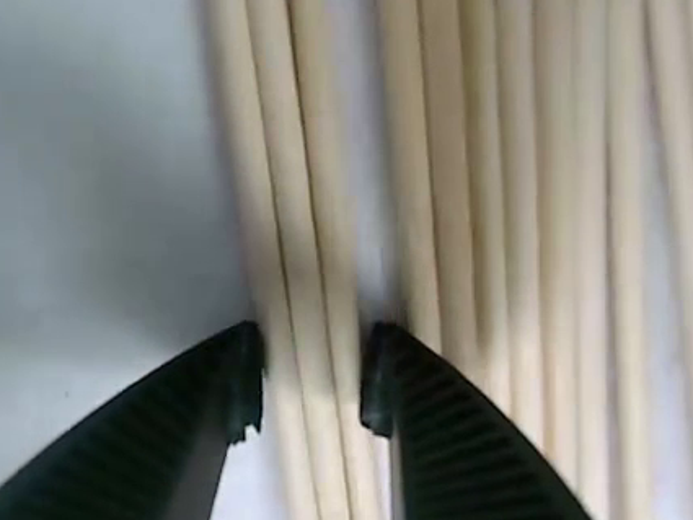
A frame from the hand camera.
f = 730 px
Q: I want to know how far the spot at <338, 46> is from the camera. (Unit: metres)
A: 0.114 metres
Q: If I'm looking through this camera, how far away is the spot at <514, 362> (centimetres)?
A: 13.5 centimetres
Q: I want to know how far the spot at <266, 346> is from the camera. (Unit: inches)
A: 5.0 inches
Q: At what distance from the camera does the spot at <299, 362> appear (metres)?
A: 0.129 metres
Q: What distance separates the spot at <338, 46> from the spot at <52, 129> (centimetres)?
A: 4.7 centimetres
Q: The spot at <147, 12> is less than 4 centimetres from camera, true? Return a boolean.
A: false
